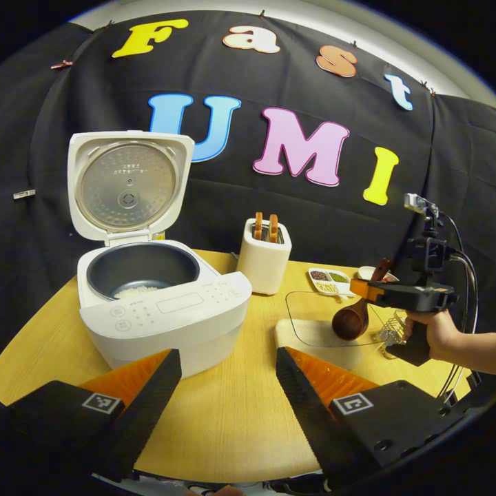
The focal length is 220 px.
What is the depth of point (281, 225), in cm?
62.6
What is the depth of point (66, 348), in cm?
29.3
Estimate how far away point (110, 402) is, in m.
0.063
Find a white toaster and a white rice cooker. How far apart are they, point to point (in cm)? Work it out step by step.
White toaster: at (264, 258), depth ≈ 52.0 cm
White rice cooker: at (167, 320), depth ≈ 21.0 cm
Difference in the image plane ≈ 16.5 cm
Depth difference = 52.0 - 21.0 = 31.0 cm
Distance = √(difference in the image plane² + depth difference²) = √(16.5² + 31.0²) = 35.1 cm
